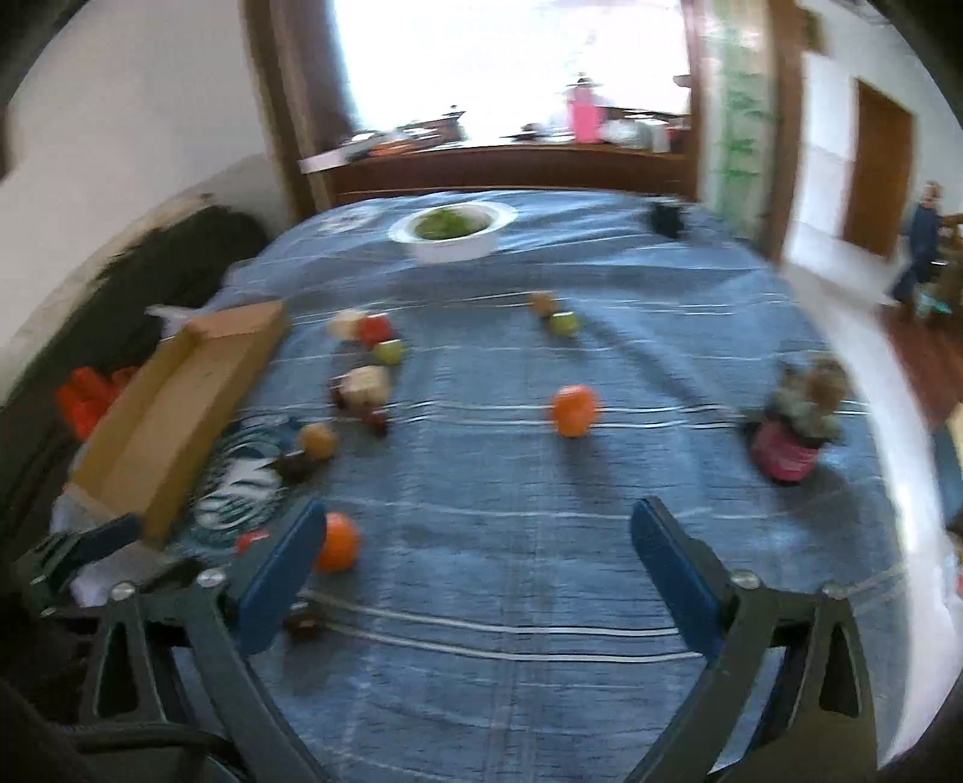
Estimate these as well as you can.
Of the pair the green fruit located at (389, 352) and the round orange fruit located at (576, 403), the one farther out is the green fruit.
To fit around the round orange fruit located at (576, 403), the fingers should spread 2.9 centimeters.
